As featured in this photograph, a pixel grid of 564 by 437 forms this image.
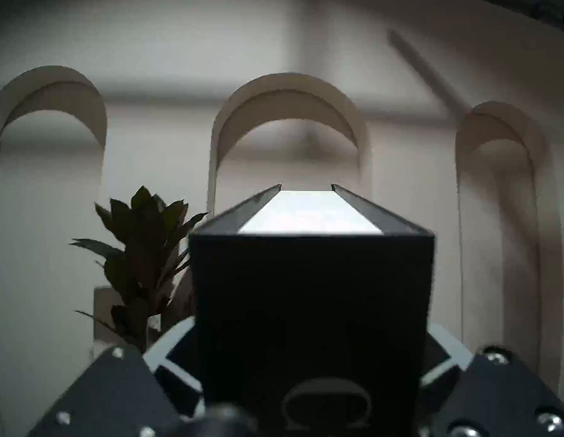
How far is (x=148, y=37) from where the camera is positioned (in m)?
1.46

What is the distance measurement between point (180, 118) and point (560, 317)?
2.44 m

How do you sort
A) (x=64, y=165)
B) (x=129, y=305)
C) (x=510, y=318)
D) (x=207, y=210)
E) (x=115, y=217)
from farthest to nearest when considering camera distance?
(x=510, y=318)
(x=64, y=165)
(x=207, y=210)
(x=129, y=305)
(x=115, y=217)

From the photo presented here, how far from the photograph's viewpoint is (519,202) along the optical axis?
1759 millimetres

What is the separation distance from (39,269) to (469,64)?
267.3 cm

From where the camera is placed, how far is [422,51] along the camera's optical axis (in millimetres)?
1592

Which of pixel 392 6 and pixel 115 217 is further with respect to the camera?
pixel 392 6

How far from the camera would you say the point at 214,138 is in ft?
4.87

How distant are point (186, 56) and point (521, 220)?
7.313 feet

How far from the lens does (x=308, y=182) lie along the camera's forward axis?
165.7 cm

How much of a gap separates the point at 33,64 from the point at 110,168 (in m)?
0.77

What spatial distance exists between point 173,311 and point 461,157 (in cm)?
182.1

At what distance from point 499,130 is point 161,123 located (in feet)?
6.79

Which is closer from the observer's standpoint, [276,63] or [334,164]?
[276,63]

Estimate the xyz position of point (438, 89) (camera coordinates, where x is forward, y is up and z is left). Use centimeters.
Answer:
(157.5, 73.8, -87.9)

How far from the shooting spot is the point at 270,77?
1526mm

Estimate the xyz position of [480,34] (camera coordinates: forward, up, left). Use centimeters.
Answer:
(165.2, 118.9, -125.9)

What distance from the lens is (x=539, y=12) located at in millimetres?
1727

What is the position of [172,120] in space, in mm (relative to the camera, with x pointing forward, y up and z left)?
(1429, 461, 521)

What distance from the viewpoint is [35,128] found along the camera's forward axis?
5.078 feet

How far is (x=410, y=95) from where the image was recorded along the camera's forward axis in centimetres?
155.4

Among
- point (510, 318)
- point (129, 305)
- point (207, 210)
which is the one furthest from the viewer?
point (510, 318)

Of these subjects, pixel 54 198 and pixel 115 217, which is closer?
pixel 115 217
